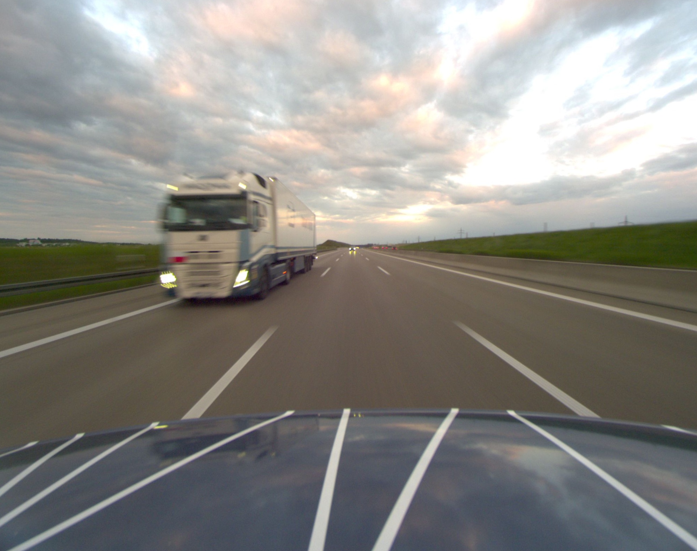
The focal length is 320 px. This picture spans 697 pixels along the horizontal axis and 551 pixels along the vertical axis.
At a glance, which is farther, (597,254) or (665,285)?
(597,254)

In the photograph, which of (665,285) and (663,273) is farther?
(663,273)

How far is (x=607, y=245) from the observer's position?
37.8m

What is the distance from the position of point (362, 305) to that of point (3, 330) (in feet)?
26.8

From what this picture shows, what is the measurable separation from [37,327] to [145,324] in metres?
2.43

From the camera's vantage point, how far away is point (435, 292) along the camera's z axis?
11292 millimetres

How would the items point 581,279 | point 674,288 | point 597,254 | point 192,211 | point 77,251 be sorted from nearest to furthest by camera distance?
point 674,288 → point 192,211 → point 581,279 → point 77,251 → point 597,254

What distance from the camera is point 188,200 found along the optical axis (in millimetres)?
8309

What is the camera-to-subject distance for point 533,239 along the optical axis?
55885 millimetres

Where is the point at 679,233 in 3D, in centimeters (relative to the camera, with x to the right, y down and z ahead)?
(3219, -412, 3104)

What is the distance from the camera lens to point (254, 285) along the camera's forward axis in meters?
8.70

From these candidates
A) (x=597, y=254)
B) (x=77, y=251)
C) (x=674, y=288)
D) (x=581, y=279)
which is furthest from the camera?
(x=597, y=254)

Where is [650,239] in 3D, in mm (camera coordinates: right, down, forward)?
(31577, -3815, 33475)

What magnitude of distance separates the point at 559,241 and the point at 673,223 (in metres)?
14.5

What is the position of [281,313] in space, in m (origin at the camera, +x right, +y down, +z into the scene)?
(-1.71, 0.95, 8.24)

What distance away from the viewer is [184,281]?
8.45 meters

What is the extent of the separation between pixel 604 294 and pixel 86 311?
47.1 feet

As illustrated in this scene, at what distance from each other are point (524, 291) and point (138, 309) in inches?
476

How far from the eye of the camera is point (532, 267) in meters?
12.4

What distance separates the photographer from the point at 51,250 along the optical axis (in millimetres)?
13453

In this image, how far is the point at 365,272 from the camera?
20001mm

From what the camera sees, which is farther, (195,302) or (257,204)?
(257,204)

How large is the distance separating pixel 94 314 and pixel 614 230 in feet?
169
